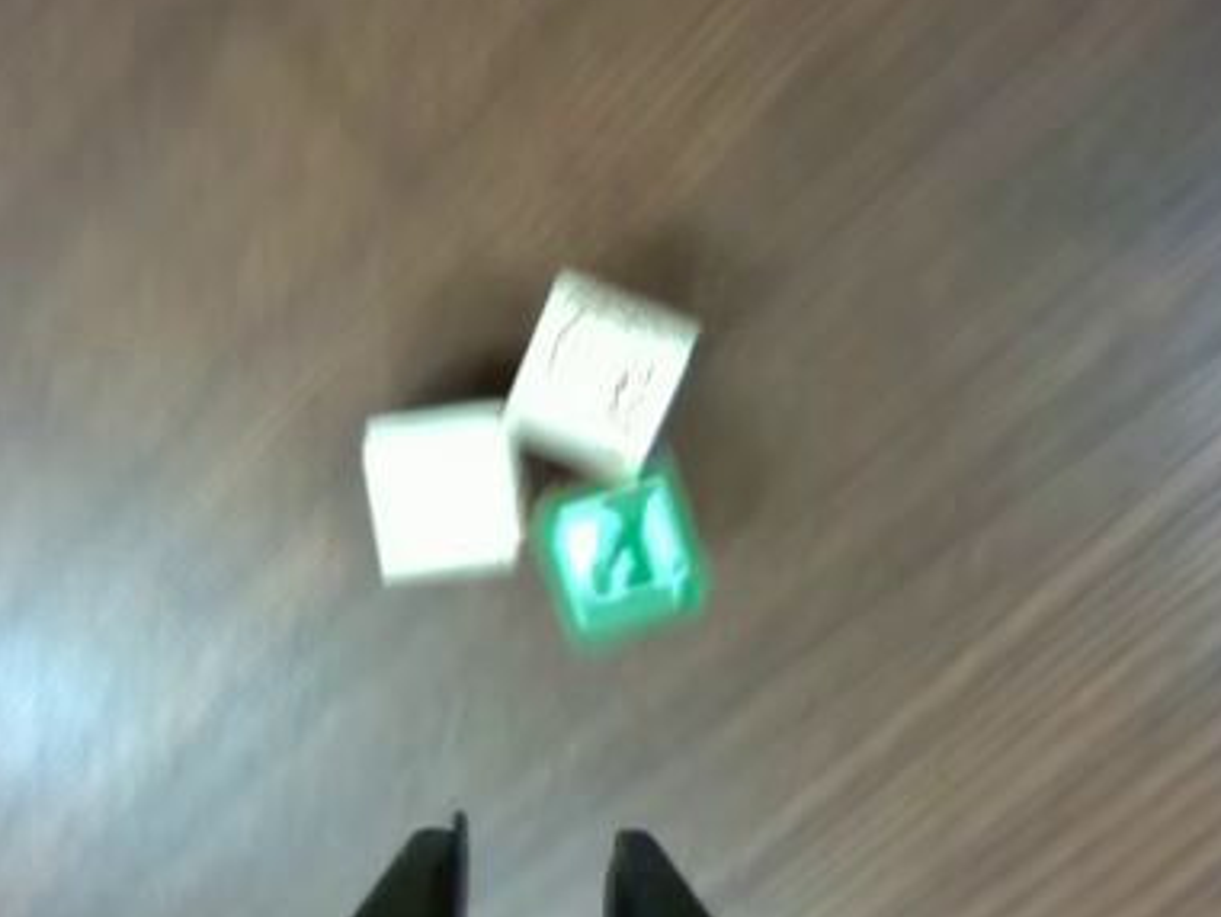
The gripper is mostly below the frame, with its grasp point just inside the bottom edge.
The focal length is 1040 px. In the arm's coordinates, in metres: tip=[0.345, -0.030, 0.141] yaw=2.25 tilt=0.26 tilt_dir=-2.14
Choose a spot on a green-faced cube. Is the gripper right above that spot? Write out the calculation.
Green-faced cube: at (620, 549)
Where the gripper would land: (587, 556)
Error right in the picture ≈ 0.006 m
Error up in the picture ≈ 0.001 m
Picture right, in the arm's axes = (cos(yaw), sin(yaw)) = (cos(2.25), sin(2.25)) = (-0.628, 0.778)
Picture up, in the arm's axes = (-sin(yaw), cos(yaw)) = (-0.778, -0.628)
Move = error right · picture right + error up · picture up = 0.006 · (-0.628, 0.778) + 0.001 · (-0.778, -0.628) = (-0.005, 0.004) m
Target = tip + move = (0.345, -0.030) + (-0.005, 0.004) = (0.340, -0.026) m
Length of the move = √((-0.005)² + 0.004²) = 0.006 m
Lined up (within 0.02 m)? 0.006 < 0.02, so yes
